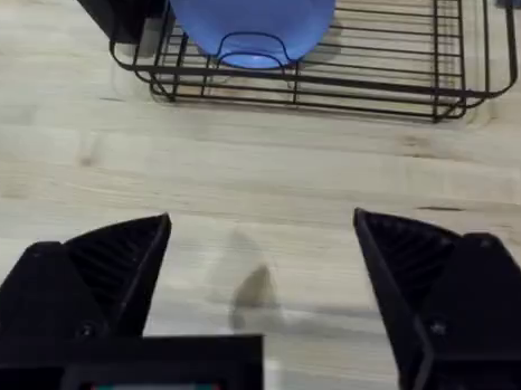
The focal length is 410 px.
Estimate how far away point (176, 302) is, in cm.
43.7
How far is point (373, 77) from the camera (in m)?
0.501
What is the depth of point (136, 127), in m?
0.499
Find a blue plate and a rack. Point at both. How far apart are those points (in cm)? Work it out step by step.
Blue plate: pixel (237, 20), depth ≈ 47.0 cm
Rack: pixel (404, 62), depth ≈ 50.6 cm
Difference across the image ≈ 20.8 cm
Depth difference = 50.6 - 47.0 = 3.6 cm
Distance = √(difference across the image² + depth difference²) = √(20.8² + 3.6²) = 21.1 cm
